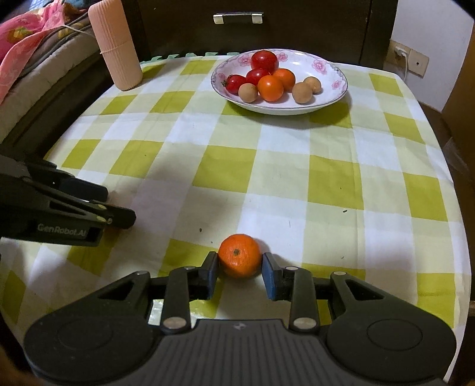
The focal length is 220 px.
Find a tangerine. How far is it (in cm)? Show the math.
Pixel: (240, 256)
Opposite edges: (234, 234), (245, 277)
Size in pixels = √((245 − 234)² + (277 − 234)²) = 44 px
True size ≈ 2.9 cm
Depth = focal length × true size / size in pixels = 220 × 2.9 / 44 = 14.5 cm
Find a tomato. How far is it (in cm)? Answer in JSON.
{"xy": [264, 59], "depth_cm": 26.1}
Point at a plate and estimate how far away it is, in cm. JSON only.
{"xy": [304, 64], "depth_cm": 28.9}
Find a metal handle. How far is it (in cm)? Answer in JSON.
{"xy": [256, 16], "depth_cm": 27.5}
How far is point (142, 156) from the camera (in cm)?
24.1
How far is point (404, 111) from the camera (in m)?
0.243
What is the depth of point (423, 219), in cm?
16.7
